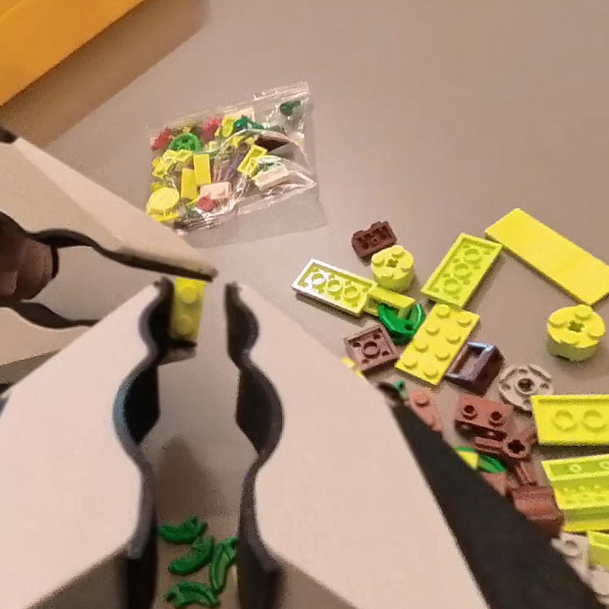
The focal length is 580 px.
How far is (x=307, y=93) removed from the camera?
319mm

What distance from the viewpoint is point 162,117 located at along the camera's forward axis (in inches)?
13.71

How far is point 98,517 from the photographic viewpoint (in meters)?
0.069

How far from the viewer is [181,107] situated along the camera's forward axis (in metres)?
0.350

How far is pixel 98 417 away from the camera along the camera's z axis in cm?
8.5

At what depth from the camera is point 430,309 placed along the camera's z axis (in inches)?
9.37
